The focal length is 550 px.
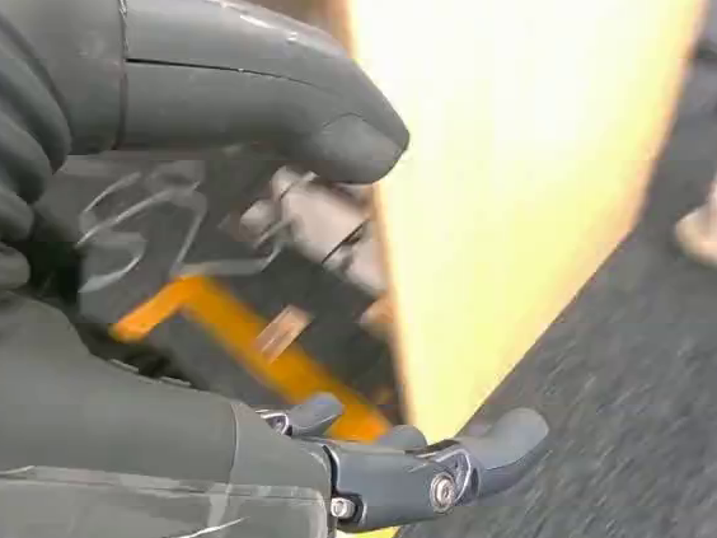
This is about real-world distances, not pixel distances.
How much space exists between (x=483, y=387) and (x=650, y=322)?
13.40 inches

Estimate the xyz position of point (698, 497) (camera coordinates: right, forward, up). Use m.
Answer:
(0.466, 0.704, -0.314)

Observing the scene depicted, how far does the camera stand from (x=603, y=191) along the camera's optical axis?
810mm

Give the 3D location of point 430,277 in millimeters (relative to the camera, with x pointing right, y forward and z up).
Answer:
(71, 538, -9)

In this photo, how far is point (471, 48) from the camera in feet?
1.399

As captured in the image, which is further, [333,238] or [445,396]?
[333,238]

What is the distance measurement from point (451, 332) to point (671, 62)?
1.768ft

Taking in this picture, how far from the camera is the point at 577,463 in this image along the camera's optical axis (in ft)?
2.477

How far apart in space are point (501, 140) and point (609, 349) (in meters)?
0.519

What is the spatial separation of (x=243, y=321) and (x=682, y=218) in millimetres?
883

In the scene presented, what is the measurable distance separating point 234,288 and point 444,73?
74.2 centimetres

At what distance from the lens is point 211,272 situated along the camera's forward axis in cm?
110.2

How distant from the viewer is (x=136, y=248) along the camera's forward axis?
1167 mm

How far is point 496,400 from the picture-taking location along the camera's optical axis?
2.748ft

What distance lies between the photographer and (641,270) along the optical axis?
98.2 centimetres

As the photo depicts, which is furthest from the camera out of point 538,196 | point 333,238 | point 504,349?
point 333,238

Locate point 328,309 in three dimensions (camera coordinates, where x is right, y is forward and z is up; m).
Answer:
(-0.052, 1.009, -0.075)

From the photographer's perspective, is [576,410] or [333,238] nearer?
[576,410]

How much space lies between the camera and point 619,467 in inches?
29.31

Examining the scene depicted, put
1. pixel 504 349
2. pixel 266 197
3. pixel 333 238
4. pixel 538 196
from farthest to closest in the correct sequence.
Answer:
pixel 266 197
pixel 333 238
pixel 504 349
pixel 538 196

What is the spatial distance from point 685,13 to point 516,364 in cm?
56.6

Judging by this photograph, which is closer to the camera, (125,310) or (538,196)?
(538,196)

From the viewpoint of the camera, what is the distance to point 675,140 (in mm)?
1231
